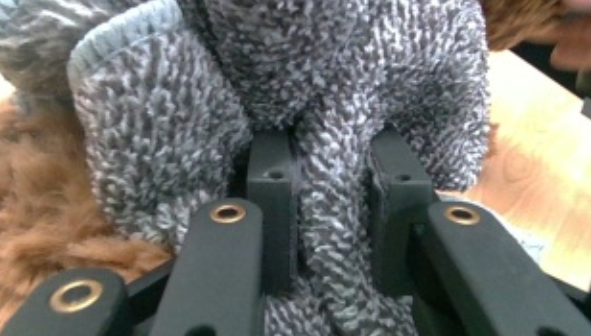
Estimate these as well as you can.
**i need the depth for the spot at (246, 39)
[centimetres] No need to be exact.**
Approx. 9 cm

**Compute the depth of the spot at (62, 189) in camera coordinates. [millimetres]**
Approx. 103 mm

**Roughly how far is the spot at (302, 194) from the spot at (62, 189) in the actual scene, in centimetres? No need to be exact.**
Approx. 6 cm

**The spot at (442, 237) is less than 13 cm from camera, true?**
Yes

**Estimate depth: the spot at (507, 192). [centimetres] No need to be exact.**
Approx. 28 cm

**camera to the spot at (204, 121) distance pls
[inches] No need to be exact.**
Approx. 4 in

